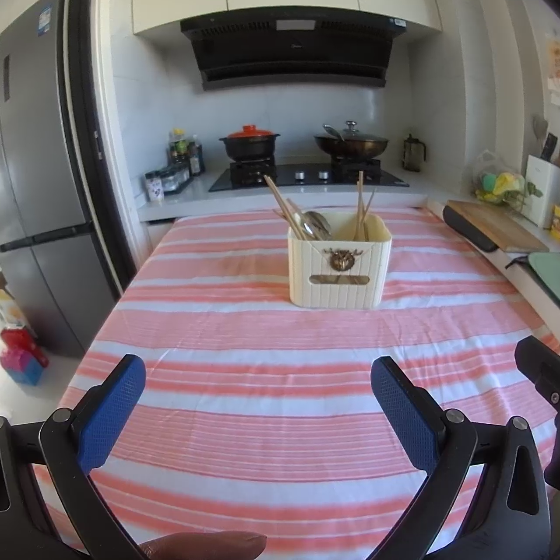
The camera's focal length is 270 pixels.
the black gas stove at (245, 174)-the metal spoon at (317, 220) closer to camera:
The metal spoon.
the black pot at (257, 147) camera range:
0.974 metres.
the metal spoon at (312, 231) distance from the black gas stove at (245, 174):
0.656 metres.
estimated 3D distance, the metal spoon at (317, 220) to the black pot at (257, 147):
0.660 metres.
